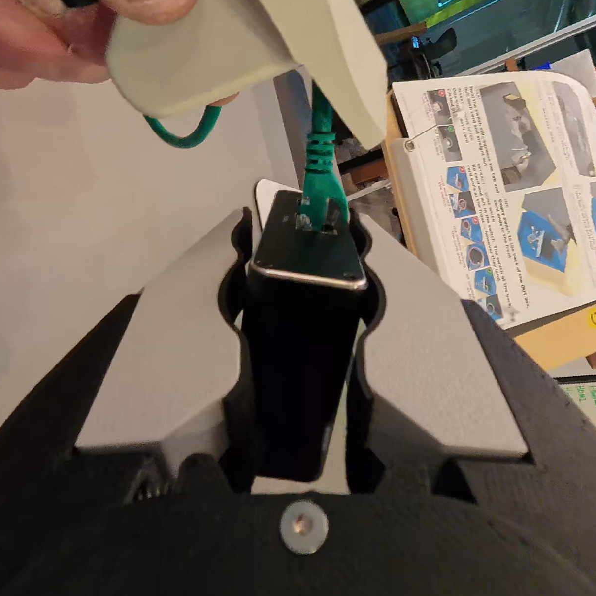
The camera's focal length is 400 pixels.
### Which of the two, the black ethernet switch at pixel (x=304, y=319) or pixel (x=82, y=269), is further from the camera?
pixel (x=82, y=269)

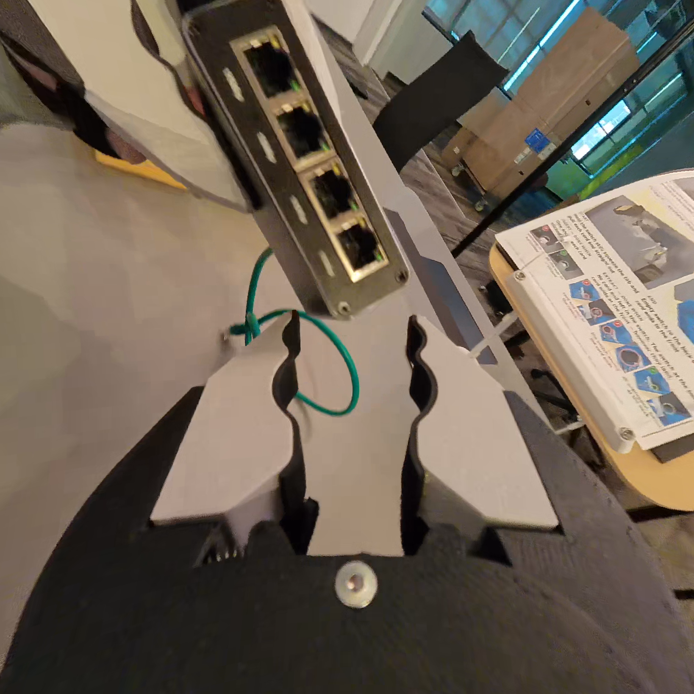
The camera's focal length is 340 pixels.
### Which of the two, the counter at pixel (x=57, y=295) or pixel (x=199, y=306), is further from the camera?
pixel (x=199, y=306)

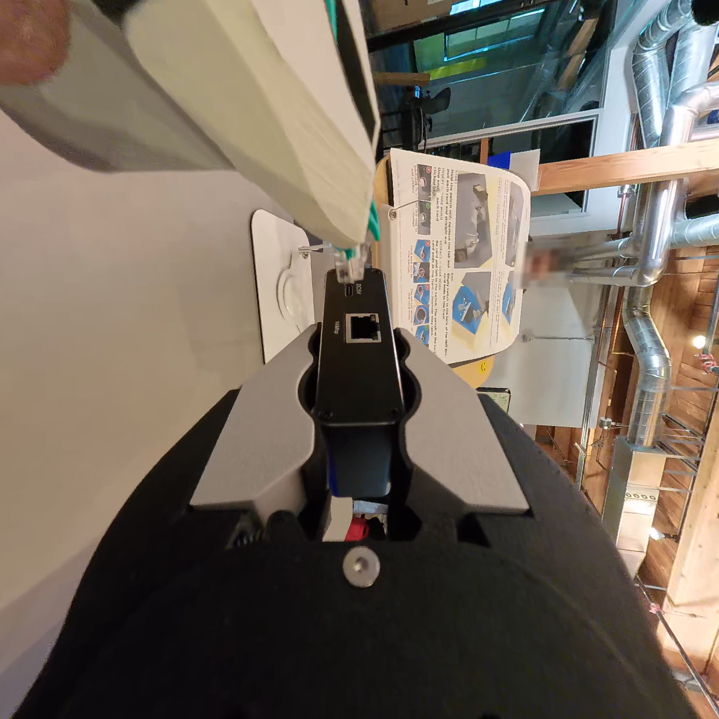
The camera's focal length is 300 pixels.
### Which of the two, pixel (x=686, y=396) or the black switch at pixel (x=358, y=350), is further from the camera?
pixel (x=686, y=396)

